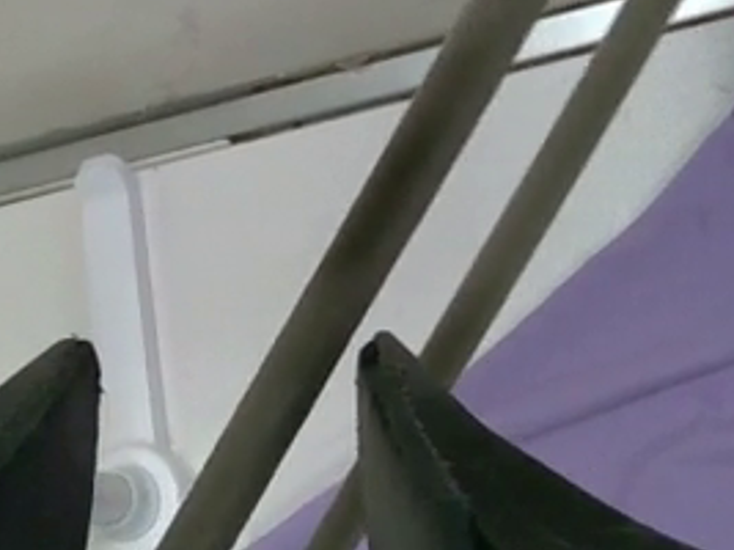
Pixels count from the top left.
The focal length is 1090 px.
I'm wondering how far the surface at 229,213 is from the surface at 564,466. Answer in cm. They're about 21.9 centimeters apart.
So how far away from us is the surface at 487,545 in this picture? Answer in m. It's about 0.080 meters away.
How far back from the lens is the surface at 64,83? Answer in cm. About 59.7 centimeters.
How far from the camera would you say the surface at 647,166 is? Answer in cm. Roughly 53.5 centimeters from the viewpoint.
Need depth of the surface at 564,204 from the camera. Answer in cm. It's roughly 54.0 centimeters from the lens.
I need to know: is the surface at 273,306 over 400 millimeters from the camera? Yes
